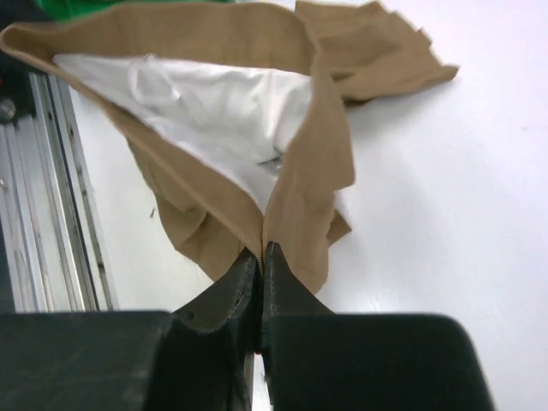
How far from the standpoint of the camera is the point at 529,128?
0.357m

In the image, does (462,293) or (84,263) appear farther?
(84,263)

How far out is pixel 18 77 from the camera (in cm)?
48.4

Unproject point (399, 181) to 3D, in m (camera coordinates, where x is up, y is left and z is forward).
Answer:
(0.029, -0.135, 0.368)

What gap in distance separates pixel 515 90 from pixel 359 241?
240mm

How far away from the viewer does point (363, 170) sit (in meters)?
0.377

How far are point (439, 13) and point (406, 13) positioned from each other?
0.126 ft

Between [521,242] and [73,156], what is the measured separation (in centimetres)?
53.6

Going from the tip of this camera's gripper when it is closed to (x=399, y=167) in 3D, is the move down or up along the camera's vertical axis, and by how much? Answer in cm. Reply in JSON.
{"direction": "up", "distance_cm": 6.4}

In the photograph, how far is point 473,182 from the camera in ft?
1.164

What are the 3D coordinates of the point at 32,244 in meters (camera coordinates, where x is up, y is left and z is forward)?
(-0.047, 0.311, 0.428)

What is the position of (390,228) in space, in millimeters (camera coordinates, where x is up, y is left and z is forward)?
(-21, -121, 359)

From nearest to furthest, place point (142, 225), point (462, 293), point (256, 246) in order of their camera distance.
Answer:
point (256, 246)
point (462, 293)
point (142, 225)

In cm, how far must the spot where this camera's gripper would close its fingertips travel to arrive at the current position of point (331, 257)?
22.6

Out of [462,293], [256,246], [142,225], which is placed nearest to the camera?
[256,246]

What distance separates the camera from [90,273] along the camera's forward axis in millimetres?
408

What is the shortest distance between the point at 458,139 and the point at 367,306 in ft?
0.676

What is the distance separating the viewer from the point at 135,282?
0.394m

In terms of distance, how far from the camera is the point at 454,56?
38.8cm

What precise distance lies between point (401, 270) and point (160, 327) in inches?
13.77

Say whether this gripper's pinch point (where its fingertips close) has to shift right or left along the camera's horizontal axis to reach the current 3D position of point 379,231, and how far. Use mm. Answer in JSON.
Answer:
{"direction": "right", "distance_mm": 116}

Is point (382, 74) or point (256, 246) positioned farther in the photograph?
point (382, 74)

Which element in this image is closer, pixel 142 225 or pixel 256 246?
pixel 256 246

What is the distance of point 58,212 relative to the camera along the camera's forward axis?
17.01 inches

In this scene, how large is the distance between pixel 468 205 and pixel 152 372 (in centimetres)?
38.5

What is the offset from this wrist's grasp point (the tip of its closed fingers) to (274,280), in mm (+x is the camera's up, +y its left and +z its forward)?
(-2, -5, -50)

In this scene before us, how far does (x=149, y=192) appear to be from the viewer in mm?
415
